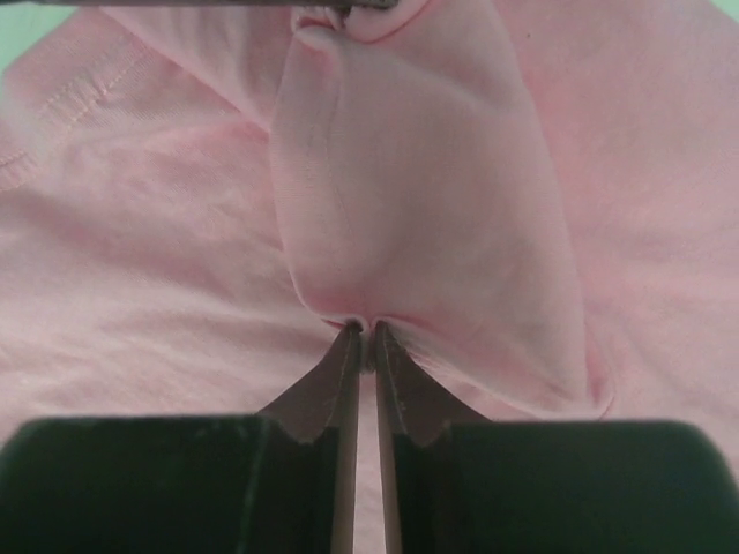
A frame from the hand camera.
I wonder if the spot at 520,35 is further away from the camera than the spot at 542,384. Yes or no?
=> No.
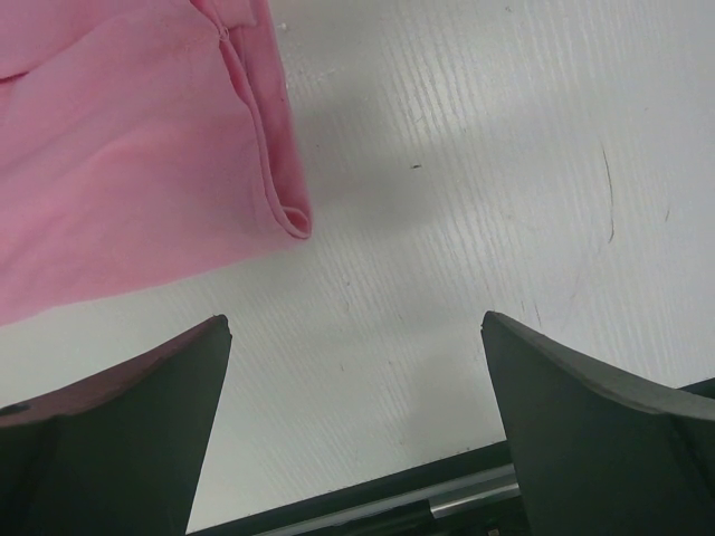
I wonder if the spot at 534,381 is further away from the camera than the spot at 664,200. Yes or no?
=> No.
